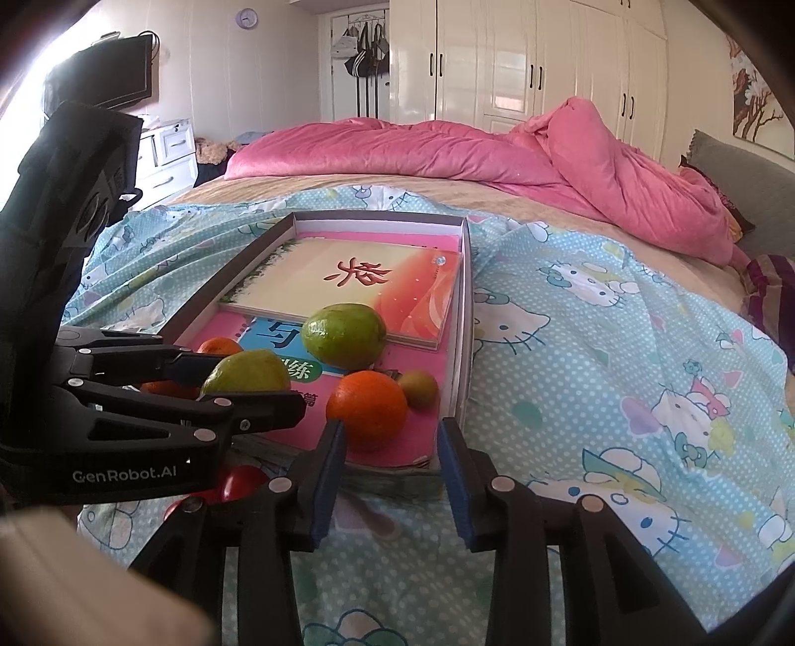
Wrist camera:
1. How wide is the green fruit at (x=346, y=335), for grasping purposes?
5.5 centimeters.
2. What is the distance between the blue cartoon-print bedsheet at (x=614, y=384) and the green fruit at (x=346, y=335), measured point to point?
17.8 centimeters.
3. How far is the blue cartoon-print bedsheet from where the picture was taken?
16.4 centimeters.
